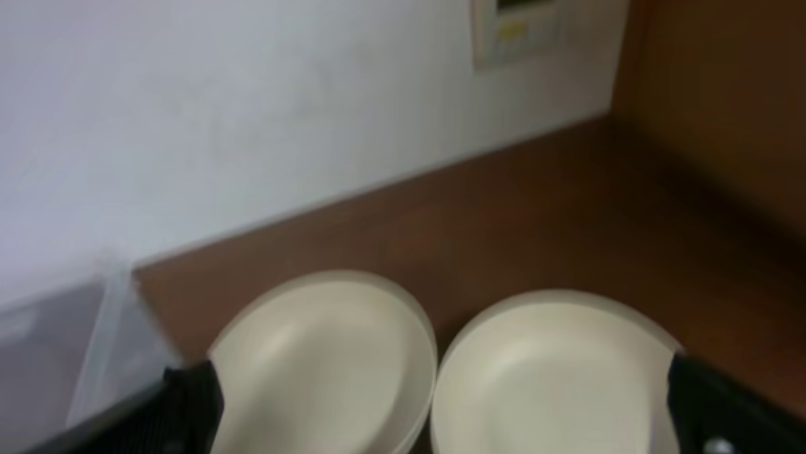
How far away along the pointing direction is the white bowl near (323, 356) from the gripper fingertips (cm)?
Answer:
26.3 cm
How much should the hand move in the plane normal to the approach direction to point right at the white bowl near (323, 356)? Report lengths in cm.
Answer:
Left by 10.9 cm, then down by 22.8 cm
